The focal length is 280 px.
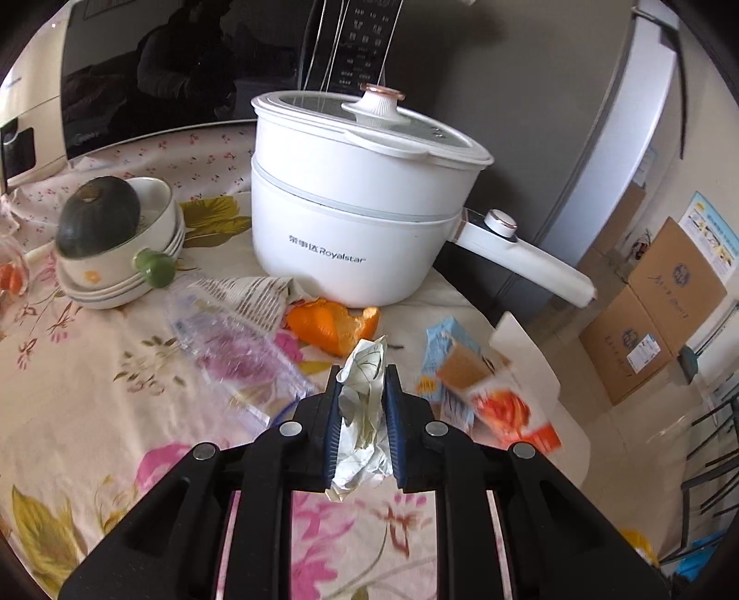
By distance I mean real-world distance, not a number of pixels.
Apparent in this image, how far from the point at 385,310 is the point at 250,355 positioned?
14.9 centimetres

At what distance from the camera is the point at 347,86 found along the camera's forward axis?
1.001 ft

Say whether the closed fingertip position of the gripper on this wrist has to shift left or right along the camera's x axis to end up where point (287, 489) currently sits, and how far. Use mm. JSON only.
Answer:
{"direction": "left", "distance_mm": 19}

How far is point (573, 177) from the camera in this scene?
275 millimetres

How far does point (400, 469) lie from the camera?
68 mm

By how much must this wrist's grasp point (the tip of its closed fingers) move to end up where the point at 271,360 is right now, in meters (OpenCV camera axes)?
(-0.071, 0.008, 0.079)

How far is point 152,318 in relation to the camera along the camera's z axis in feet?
0.726

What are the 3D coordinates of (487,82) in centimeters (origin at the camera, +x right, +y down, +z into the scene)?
(20.6, -37.0, 33.0)

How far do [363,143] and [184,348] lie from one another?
21.8cm

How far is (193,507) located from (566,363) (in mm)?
1012

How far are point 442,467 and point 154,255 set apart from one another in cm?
24.3

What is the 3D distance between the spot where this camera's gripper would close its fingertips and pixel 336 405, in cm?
3.5

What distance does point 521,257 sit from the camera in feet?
0.900

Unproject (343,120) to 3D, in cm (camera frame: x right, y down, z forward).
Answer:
(-1.3, -12.1, 15.8)

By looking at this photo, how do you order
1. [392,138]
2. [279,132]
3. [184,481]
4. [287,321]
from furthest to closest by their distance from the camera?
[287,321] > [279,132] > [392,138] > [184,481]

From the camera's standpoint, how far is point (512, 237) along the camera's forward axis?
0.275 metres

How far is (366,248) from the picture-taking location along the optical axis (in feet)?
0.734

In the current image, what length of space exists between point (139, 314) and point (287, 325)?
0.157 meters

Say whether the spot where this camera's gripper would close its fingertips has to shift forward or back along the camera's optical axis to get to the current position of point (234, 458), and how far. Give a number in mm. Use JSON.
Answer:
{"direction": "back", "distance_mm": 61}

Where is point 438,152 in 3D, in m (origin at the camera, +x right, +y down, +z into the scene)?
(0.050, -0.101, 0.165)

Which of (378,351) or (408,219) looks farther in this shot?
(408,219)

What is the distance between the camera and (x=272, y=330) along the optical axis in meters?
0.205

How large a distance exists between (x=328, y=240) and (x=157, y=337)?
182mm

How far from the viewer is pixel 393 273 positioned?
0.254m

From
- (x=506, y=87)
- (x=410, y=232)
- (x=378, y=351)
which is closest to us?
(x=378, y=351)

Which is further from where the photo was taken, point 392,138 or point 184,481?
point 392,138

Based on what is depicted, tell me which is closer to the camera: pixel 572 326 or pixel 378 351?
pixel 378 351
